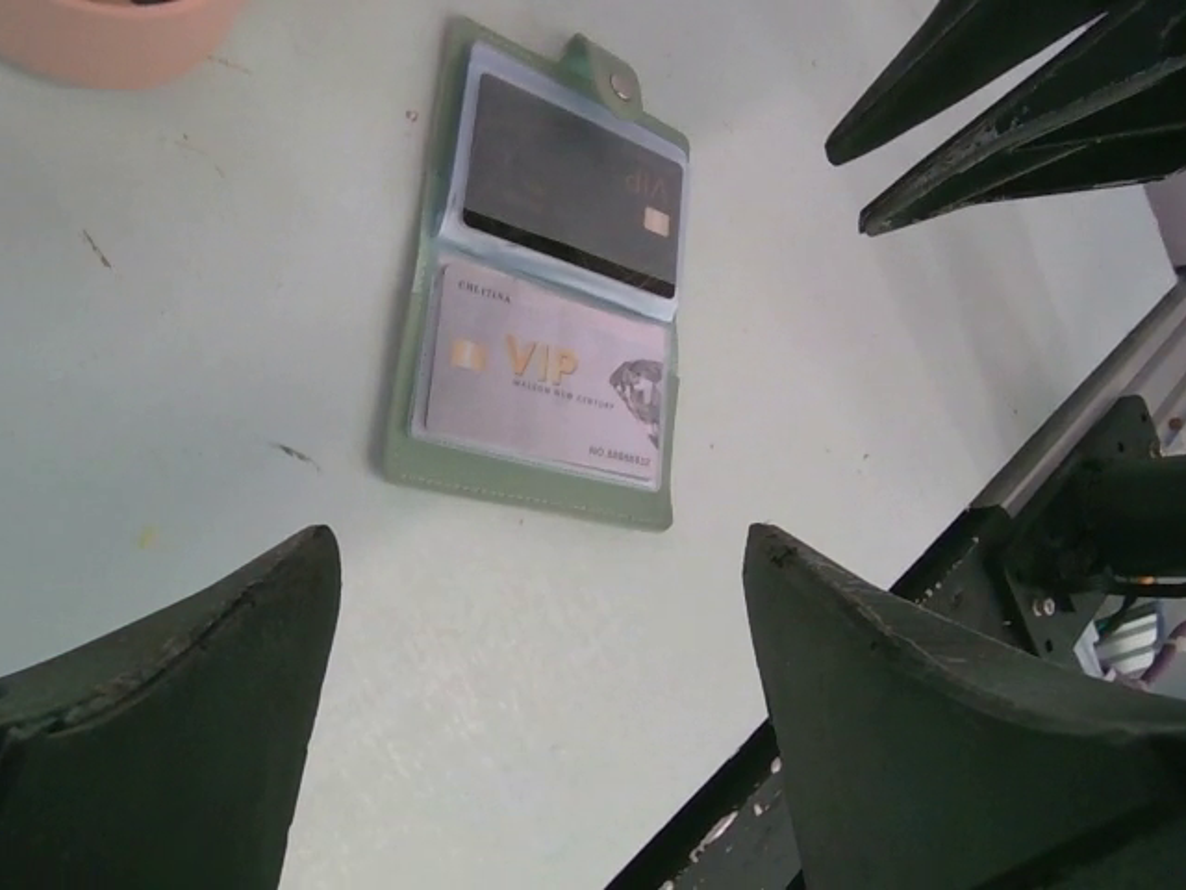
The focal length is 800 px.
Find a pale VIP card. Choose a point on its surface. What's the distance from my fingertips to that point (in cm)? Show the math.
Where the fingertips would meet: pixel (540, 543), depth ≈ 14.9 cm
Pale VIP card: pixel (547, 366), depth ≈ 25.7 cm
Forward = object depth - fingertip depth = 25.7 - 14.9 = 10.8 cm
Right of the fingertips ≈ 0.1 cm
Down from the fingertips ≈ -4.4 cm
Distance = √(forward² + right² + down²) = √(10.8² + 0.1² + (-4.4)²) = 11.7 cm
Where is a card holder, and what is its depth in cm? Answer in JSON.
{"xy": [595, 258], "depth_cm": 26.8}
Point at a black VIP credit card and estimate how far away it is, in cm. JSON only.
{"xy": [575, 193], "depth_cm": 26.7}
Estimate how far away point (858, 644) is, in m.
0.10
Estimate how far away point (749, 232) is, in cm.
33.0
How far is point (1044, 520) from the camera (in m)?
0.40
